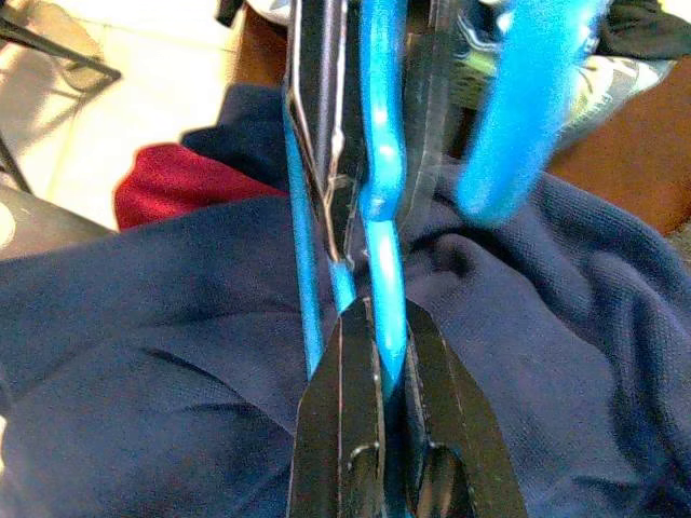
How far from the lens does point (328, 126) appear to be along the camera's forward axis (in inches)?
3.34

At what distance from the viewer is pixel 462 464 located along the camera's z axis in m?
0.061

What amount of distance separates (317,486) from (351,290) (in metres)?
0.045

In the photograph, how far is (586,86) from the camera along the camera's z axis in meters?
0.265

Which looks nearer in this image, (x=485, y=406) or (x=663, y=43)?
(x=485, y=406)

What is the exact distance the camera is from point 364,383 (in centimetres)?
7.3

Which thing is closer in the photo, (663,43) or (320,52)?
(320,52)

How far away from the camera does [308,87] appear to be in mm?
87

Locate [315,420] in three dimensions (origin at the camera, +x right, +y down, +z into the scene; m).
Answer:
(-0.005, 0.026, 0.068)

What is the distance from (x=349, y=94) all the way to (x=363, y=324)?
44 millimetres

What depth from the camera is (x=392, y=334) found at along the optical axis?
0.259 feet

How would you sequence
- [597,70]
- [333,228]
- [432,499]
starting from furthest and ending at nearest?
[597,70], [333,228], [432,499]

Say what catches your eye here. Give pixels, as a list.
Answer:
- blue wire (383, 231)

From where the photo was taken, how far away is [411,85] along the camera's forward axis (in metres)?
0.093

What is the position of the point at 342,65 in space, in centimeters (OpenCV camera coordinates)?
(-0.1, -3.6, 8.4)

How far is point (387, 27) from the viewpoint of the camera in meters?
0.083
